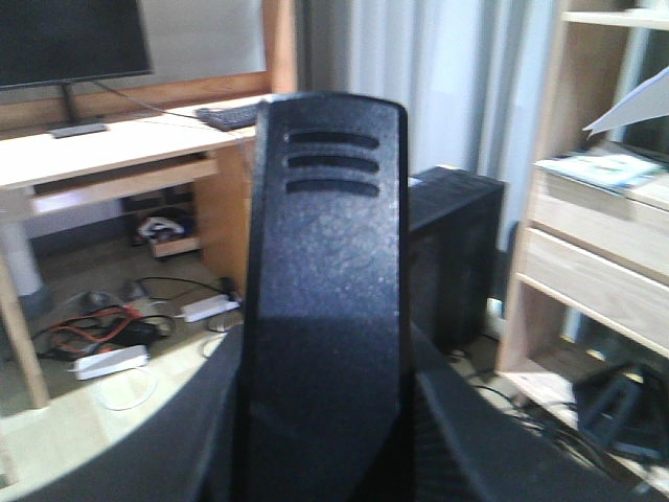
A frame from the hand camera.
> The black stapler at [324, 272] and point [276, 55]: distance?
Just about 2.01 metres.
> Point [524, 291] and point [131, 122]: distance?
Just about 1.31 metres.
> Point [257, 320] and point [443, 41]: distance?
Just about 1.86 metres.
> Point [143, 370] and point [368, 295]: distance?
Just about 1.72 metres.
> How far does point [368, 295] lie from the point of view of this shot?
It's about 0.10 metres away.
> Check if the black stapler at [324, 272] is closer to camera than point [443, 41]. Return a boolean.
true
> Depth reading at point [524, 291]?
I'd estimate 1.39 metres.
